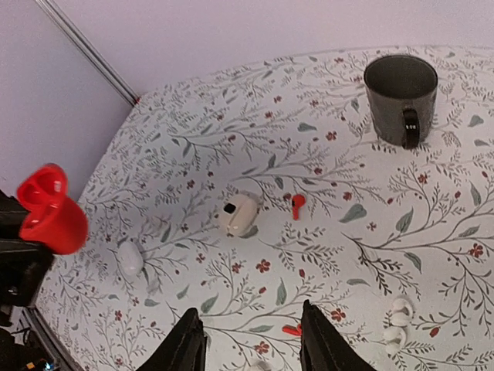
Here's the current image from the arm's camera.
Operator: Which of the red earbud near (299, 200) or the grey mug would a right-to-left scan of the image pass over first?
Robot: the grey mug
Operator: If you swept your eyes up from the bottom edge of the picture, which of the red earbud near (299, 200) or the grey mug would you come to first?
Robot: the red earbud
Operator: Where should a robot be, right or left of the grey mug, to push it away from the side edge of the picture it's nearest?
Robot: right
Operator: In the camera's view, which way, right or left, should the red earbud near (299, 200) be pushed to move it toward the gripper?
Robot: left
